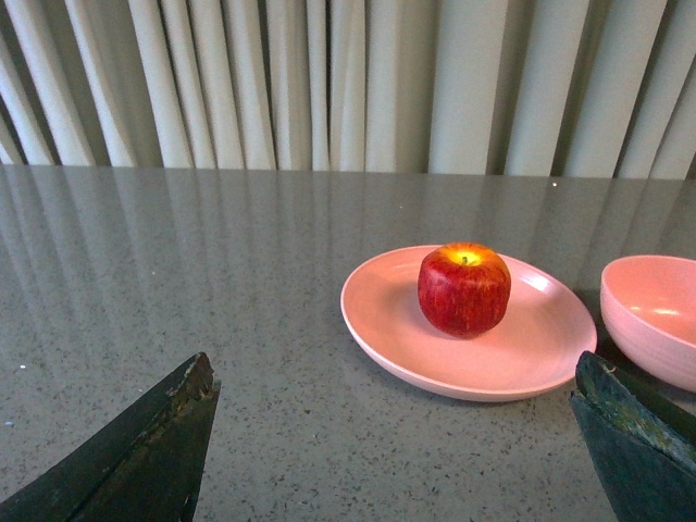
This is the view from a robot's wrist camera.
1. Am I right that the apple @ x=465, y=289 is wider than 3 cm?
yes
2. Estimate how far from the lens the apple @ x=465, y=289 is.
310 mm
